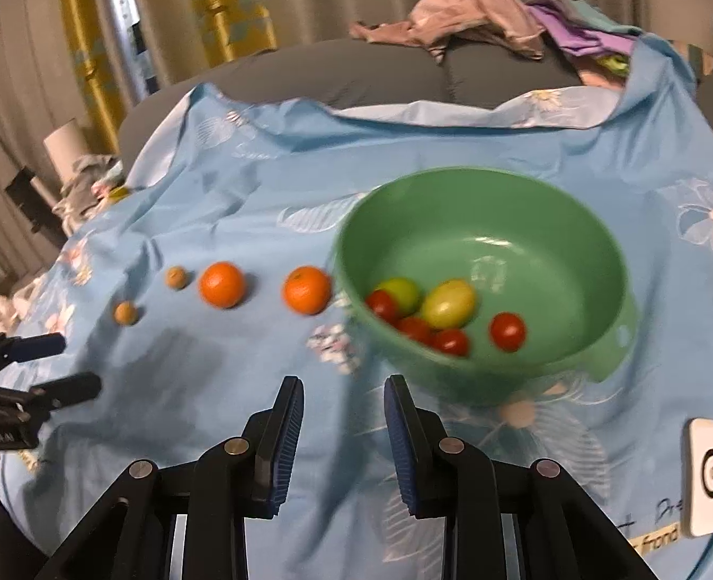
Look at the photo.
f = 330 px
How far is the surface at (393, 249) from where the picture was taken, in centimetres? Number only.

28.4

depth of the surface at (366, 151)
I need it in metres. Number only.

0.512

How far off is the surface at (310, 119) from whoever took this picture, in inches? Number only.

20.6

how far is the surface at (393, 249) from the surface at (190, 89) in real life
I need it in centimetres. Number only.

62.9

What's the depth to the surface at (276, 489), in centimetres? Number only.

6.7

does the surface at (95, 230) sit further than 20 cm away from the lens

yes

